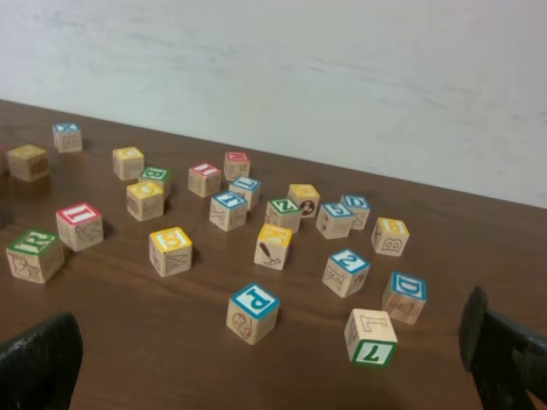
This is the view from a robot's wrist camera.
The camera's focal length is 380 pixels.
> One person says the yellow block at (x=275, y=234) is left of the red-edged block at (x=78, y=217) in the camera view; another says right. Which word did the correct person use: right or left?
right
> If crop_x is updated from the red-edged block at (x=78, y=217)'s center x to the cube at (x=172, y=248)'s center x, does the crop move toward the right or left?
right
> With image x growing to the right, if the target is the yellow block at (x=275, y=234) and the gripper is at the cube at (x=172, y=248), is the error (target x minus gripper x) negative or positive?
positive
